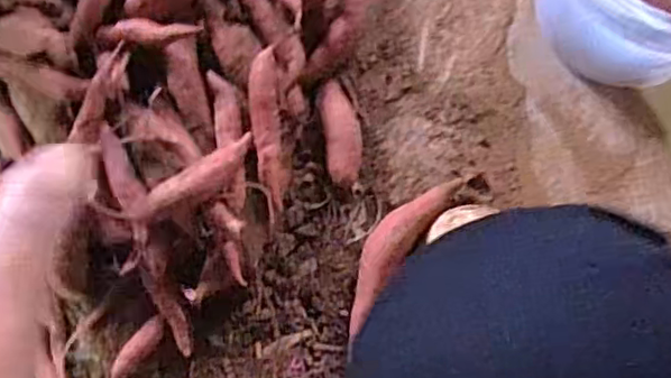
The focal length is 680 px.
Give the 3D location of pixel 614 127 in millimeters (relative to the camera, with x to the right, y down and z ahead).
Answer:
(272, -60, 676)

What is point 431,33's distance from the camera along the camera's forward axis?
0.71 m

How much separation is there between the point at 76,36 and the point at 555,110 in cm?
46.8

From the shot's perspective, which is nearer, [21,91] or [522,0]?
[21,91]

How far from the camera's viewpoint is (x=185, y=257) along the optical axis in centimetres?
63.6

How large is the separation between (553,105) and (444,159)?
0.12m

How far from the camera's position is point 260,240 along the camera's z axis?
65.8 cm

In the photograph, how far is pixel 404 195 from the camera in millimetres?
678

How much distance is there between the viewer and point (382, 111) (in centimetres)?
69.2

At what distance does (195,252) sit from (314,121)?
173 mm

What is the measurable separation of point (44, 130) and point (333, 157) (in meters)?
0.28

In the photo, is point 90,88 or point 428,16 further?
point 428,16

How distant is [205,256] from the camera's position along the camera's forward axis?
64.0 centimetres

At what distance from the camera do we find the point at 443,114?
690 mm

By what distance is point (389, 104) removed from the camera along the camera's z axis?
27.32 inches

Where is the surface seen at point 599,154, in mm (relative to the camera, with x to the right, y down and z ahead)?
(257, -34, 673)

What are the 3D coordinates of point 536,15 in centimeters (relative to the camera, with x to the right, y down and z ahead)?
(20.4, -17.6, 70.1)

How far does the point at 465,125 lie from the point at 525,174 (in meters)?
0.08

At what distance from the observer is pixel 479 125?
0.68m

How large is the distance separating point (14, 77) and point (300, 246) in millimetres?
312

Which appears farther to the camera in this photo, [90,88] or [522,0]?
[522,0]
